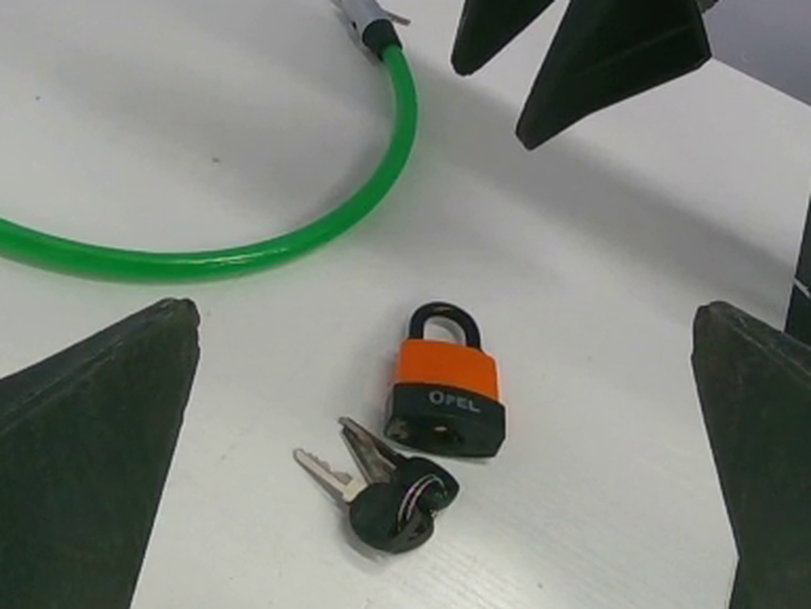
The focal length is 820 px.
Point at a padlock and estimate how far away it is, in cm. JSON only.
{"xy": [445, 409], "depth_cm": 31.0}
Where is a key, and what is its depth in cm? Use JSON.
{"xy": [430, 489], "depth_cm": 29.5}
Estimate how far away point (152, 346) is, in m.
0.128
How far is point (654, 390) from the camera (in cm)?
37.8
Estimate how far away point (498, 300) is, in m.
0.392
